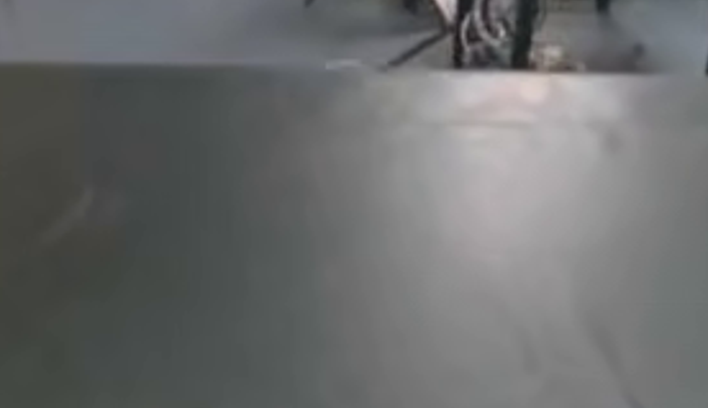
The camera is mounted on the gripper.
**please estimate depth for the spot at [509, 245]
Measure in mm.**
350mm

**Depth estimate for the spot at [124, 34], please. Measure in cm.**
306.1cm

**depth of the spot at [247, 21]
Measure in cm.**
316.6cm

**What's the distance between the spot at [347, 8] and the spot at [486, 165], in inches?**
116.2in

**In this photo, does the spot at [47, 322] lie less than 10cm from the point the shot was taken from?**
No

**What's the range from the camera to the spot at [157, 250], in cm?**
34.3cm

